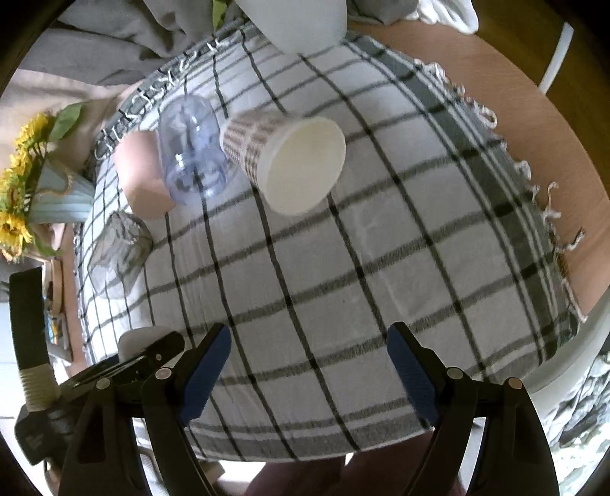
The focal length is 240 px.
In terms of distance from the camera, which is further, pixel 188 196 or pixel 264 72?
pixel 264 72

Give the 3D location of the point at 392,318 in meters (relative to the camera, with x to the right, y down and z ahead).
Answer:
(0.060, 0.040, 0.155)

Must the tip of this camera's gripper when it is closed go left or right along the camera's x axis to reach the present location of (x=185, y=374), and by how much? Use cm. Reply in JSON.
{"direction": "left", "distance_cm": 4.5}

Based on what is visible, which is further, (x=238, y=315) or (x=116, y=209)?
(x=116, y=209)

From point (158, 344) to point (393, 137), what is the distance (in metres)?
0.249

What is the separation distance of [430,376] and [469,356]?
0.105 metres

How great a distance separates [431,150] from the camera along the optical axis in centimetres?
16.0

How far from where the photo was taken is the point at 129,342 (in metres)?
0.145

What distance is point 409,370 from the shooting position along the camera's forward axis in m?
0.081

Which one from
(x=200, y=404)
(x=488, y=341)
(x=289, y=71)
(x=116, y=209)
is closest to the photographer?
(x=200, y=404)

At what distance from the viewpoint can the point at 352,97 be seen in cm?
18.7

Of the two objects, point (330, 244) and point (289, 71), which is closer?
point (330, 244)

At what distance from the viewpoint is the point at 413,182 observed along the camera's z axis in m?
0.163

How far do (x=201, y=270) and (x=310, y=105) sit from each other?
0.644ft

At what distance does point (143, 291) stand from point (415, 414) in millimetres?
309

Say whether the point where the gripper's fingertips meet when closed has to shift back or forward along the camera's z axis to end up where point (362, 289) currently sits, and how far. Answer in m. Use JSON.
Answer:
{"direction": "forward", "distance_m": 0.035}

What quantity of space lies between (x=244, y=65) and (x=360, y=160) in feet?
0.848

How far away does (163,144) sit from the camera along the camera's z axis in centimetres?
17.4

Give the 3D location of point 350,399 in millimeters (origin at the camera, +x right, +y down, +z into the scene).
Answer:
(32, 104, 155)

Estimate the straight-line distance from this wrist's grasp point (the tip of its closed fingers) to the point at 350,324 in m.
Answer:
0.046

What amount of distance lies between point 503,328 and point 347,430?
0.146m

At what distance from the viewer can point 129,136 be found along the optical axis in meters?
0.194

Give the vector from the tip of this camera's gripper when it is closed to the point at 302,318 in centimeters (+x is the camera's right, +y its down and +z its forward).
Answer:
(-0.5, 0.5, 4.5)

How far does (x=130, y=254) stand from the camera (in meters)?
0.206

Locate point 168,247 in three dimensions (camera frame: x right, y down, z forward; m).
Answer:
(-0.155, -0.016, 0.227)

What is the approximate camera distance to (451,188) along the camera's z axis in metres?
0.153

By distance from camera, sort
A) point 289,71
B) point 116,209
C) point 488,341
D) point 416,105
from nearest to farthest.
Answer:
point 488,341, point 416,105, point 289,71, point 116,209
